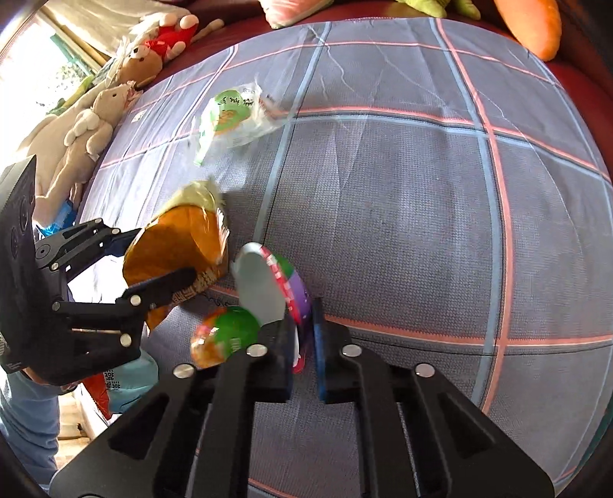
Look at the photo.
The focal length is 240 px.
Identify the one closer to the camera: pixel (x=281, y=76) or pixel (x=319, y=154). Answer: pixel (x=319, y=154)
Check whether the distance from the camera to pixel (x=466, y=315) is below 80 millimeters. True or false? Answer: false
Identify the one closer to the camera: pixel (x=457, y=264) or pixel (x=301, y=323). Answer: pixel (x=301, y=323)
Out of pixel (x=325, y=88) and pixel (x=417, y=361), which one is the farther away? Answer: pixel (x=325, y=88)
